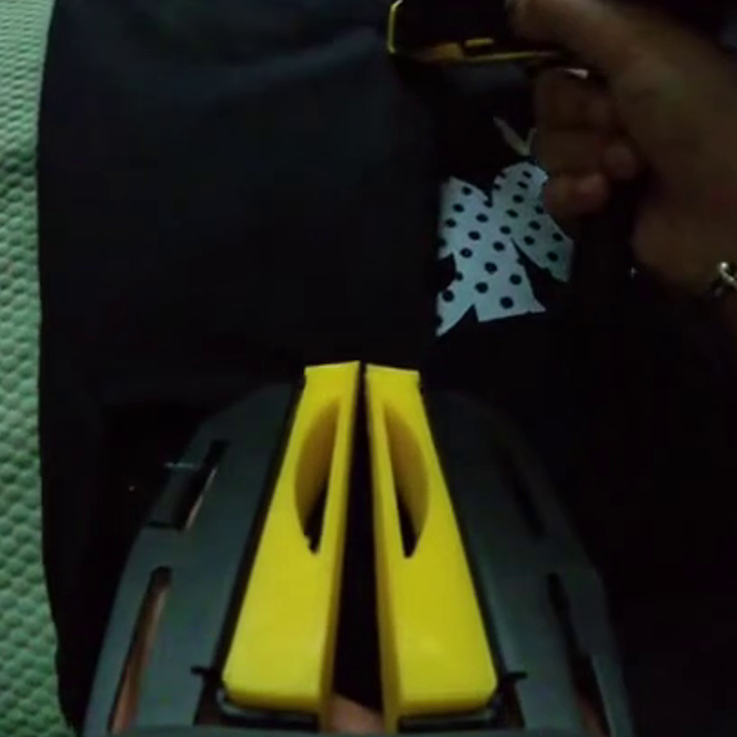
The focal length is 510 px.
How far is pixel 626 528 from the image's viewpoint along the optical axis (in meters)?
0.212

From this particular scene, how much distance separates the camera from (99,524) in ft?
0.591

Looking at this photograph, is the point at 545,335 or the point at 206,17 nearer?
the point at 545,335

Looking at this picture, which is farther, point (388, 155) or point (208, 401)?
point (388, 155)

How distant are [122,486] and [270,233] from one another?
0.126 metres

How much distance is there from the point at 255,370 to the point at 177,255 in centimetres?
6.4

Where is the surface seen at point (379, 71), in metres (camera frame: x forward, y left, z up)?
(0.268, -0.006, 0.171)

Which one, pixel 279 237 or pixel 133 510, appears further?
pixel 279 237

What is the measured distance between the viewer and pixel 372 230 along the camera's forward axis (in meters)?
0.232

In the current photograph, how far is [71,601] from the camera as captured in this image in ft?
0.555

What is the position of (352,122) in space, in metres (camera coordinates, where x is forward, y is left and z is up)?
(0.253, 0.008, 0.129)

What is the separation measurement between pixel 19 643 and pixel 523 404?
0.240m

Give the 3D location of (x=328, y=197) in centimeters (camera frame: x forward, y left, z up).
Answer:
(23.5, 1.9, 8.1)

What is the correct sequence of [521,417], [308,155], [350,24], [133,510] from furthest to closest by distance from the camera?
[350,24] → [308,155] → [521,417] → [133,510]

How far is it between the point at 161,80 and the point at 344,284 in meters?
0.161

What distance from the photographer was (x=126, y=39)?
9.79 inches

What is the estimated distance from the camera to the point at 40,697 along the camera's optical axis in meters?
0.160

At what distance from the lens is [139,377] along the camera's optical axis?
7.74 inches

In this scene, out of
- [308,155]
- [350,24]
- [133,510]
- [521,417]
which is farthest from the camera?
[350,24]

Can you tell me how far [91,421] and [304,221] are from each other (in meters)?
0.127

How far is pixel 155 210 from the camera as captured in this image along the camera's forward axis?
0.219 metres

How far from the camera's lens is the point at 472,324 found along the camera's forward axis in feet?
0.726
